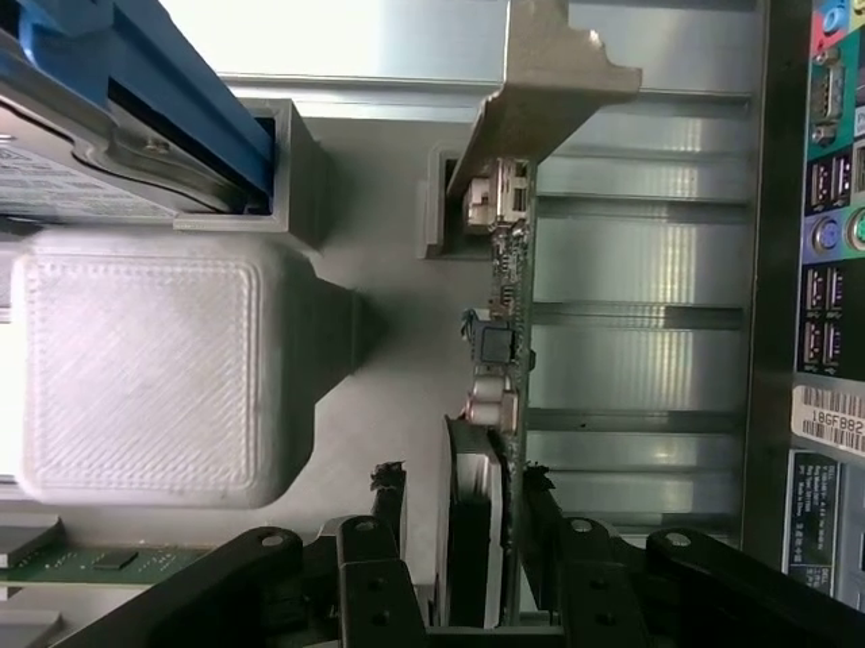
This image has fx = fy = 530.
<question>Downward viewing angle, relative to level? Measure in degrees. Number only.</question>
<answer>87</answer>
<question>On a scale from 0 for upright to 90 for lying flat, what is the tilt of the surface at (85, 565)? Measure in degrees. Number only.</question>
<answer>0</answer>
